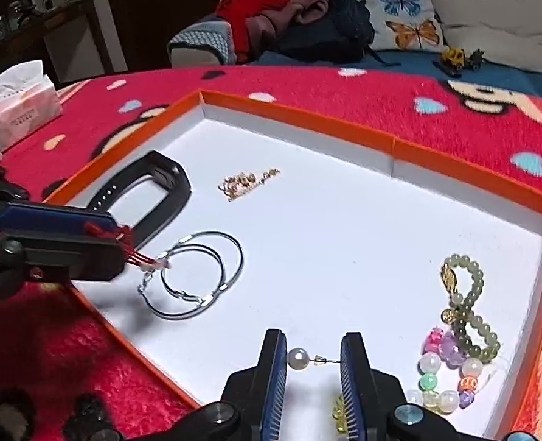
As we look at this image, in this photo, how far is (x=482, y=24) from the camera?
124.8 cm

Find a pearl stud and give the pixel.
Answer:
(298, 357)

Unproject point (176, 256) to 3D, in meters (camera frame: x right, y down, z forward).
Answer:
(-0.057, 0.021, 0.219)

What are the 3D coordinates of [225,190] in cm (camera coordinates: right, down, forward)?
(-3.1, -2.0, 25.5)

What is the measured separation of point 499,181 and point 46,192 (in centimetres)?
36.5

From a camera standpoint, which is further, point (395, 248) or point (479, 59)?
point (479, 59)

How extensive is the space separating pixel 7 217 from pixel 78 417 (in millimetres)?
103

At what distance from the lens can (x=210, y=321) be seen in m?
0.184

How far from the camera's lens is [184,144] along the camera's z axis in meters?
0.309

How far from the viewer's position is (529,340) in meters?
0.131

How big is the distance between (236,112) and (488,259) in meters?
0.224

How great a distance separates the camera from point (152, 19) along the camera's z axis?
2.221 meters

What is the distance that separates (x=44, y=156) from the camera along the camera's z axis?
1.202 feet

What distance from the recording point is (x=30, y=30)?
1.705 m

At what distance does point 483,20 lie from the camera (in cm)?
123.7

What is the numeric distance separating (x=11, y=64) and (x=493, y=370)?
2678 millimetres

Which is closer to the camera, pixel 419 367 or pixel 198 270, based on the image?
pixel 419 367

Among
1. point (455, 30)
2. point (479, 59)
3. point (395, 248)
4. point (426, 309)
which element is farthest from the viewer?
point (455, 30)
